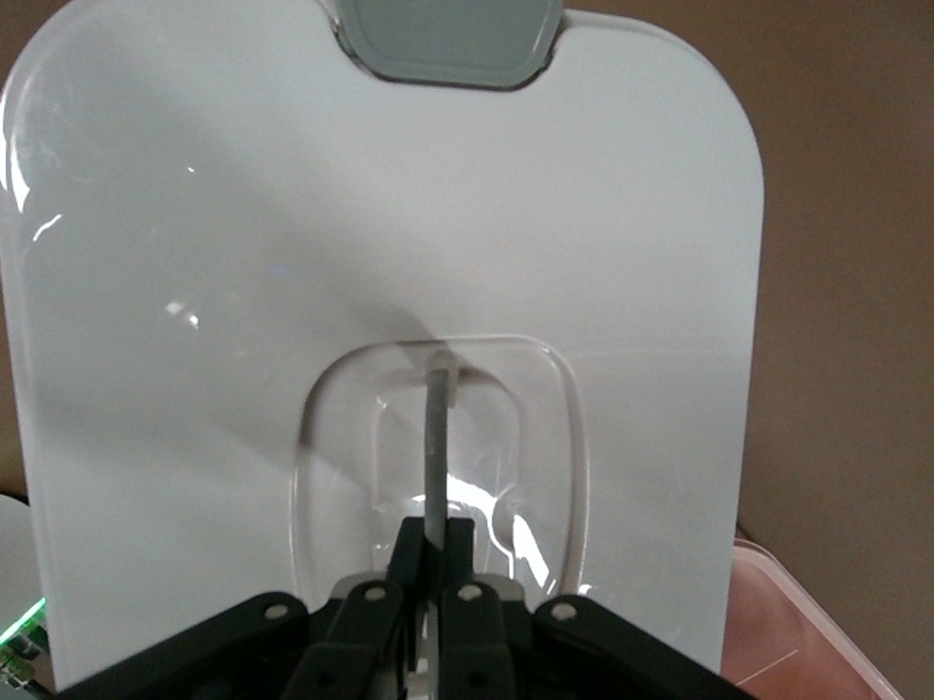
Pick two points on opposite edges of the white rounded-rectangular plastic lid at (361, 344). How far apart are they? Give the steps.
Physical size ≈ 22.2 cm
Edges: (10, 344), (752, 344)
Size in the image = 752 - 10 = 742 px
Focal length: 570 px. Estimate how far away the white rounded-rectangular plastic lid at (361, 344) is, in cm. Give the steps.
Distance from the camera = focal length * physical size / size in the image = 570 * 22.2 / 742 = 17.1 cm
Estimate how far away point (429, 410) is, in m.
0.164
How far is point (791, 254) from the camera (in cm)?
48.5
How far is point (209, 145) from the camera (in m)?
0.151
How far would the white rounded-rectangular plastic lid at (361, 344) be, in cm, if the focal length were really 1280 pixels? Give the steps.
Distance from the camera = focal length * physical size / size in the image = 1280 * 22.2 / 742 = 38.3 cm
